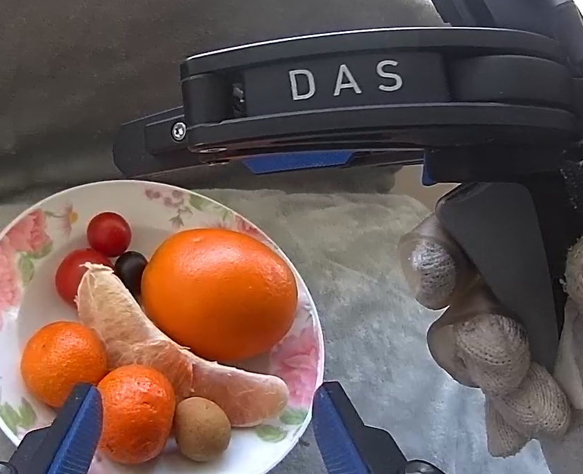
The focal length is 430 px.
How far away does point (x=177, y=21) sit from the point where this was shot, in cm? About 21.8 cm
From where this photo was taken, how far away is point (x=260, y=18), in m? About 0.242 m
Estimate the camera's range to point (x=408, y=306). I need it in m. About 0.323 m
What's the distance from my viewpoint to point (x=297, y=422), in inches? About 7.4 in
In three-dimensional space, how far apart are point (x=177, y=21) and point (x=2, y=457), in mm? About 248 mm
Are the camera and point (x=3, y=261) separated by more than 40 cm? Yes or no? No
